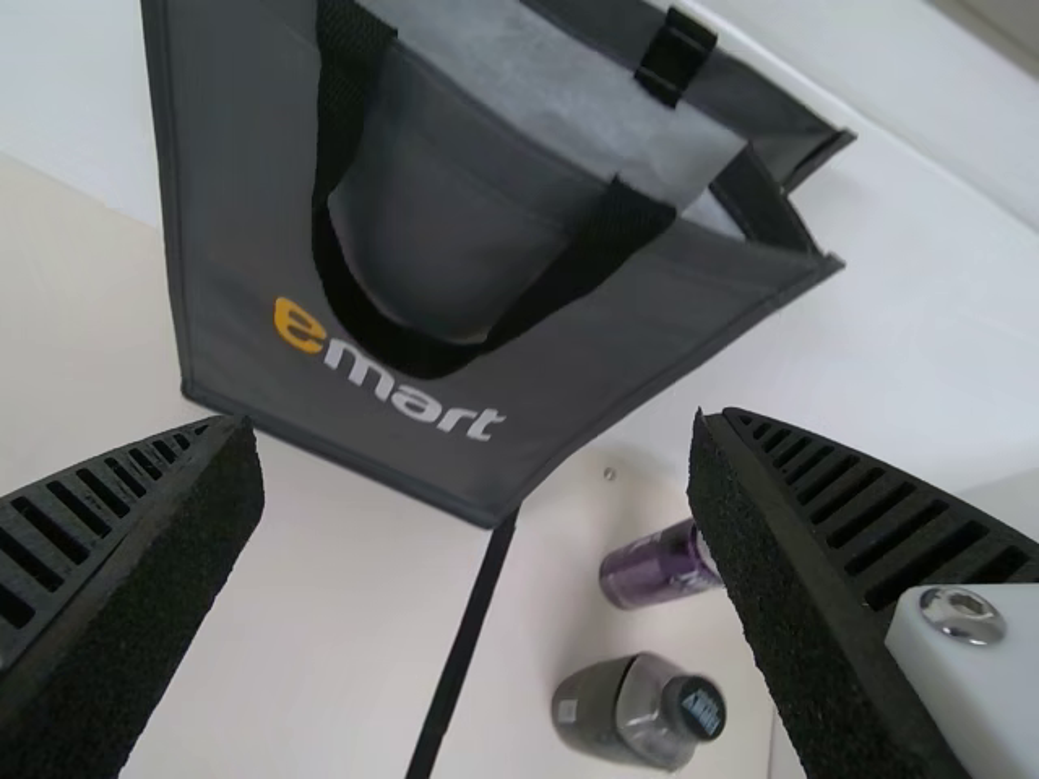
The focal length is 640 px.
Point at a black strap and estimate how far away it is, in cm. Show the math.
Pixel: (684, 44)
Opposite edges: (650, 44), (697, 72)
Size in pixels = sqrt((697 - 650)^2 + (72 - 44)^2) = 55 px
Real size: about 2.6 cm
Distance from the camera = focal length * real size / size in pixels = 640 * 2.6 / 55 = 30.3 cm
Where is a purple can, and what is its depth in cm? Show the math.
Pixel: (669, 563)
Opposite edges: (643, 539), (667, 599)
Size in pixels = sqrt((667 - 643)^2 + (599 - 539)^2) = 65 px
Real size: about 5.2 cm
Distance from the camera = focal length * real size / size in pixels = 640 * 5.2 / 65 = 51.2 cm
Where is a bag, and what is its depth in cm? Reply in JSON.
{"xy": [439, 266], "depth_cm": 28.7}
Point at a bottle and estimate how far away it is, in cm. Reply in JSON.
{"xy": [633, 710], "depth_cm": 42.4}
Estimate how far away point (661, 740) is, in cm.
41.6
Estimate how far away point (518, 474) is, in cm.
47.4
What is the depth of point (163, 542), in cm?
8.2
